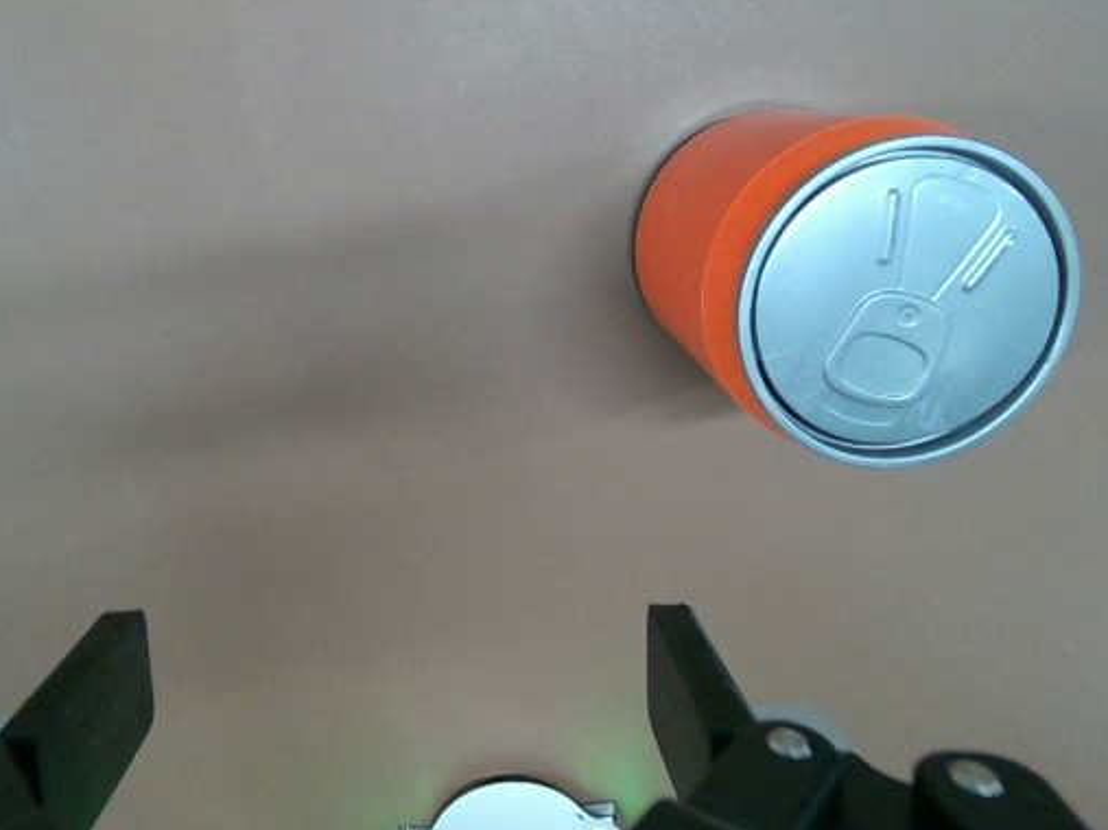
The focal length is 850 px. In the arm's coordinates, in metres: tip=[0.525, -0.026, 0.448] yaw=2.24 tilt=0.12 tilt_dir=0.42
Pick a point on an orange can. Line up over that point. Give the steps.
Orange can: pixel (870, 274)
Where the gripper would land: (453, 245)
Gap right in the image ≈ 0.220 m
Gap up in the image ≈ 0.011 m (measured in the arm's xy plane; from this camera angle, the point appears below the landing spot)
Image right, in the arm's axes = (cos(yaw), sin(yaw)) = (cos(2.24), sin(2.24)) = (-0.620, 0.784)
Image up, in the arm's axes = (-sin(yaw), cos(yaw)) = (-0.784, -0.620)
Move = gap right × image right + gap up × image up = 0.220 × (-0.620, 0.784) + 0.011 × (-0.784, -0.620) = (-0.145, 0.166) m
New position = tip + move = (0.525, -0.026) + (-0.145, 0.166) = (0.380, 0.140) m
Length of the move = √((-0.145)² + 0.166²) = 0.220 m
Already lined up (within 0.02 m)? 0.220 ≥ 0.02, so no
